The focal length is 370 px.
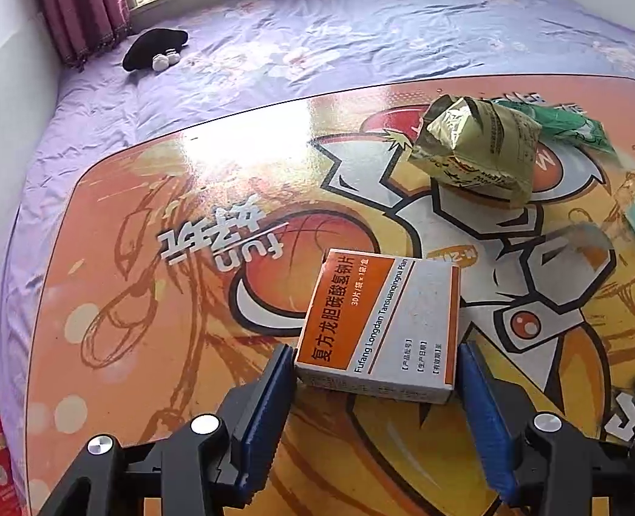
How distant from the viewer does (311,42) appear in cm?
92.4

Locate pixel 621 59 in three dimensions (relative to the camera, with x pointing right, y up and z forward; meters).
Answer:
(0.956, 0.667, 0.779)

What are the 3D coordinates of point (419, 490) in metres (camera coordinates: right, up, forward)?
(0.029, -0.073, 0.097)

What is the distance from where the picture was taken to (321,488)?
102mm

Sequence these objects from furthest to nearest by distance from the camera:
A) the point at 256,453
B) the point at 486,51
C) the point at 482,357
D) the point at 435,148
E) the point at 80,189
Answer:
the point at 486,51 → the point at 80,189 → the point at 435,148 → the point at 482,357 → the point at 256,453

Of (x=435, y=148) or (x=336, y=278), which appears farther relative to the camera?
(x=435, y=148)

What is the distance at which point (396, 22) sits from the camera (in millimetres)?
968

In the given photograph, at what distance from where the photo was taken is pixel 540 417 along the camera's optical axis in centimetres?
6.8

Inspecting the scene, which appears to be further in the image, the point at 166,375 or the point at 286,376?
the point at 166,375

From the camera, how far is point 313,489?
0.10 meters

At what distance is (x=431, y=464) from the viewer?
102mm

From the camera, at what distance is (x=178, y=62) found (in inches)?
38.01

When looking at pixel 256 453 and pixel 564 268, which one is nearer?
pixel 256 453

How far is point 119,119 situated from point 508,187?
96.4 cm

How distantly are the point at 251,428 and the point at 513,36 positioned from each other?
1233 millimetres

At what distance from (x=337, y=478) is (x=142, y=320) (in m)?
0.10

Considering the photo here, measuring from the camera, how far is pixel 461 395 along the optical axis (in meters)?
0.10

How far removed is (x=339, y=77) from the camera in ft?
2.58

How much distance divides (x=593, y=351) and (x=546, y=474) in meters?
0.09

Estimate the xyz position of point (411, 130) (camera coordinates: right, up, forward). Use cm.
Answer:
(5.6, 7.8, 21.3)

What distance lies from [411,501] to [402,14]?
1.28m

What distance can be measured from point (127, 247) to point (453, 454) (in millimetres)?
177

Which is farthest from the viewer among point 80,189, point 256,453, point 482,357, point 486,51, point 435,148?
point 486,51
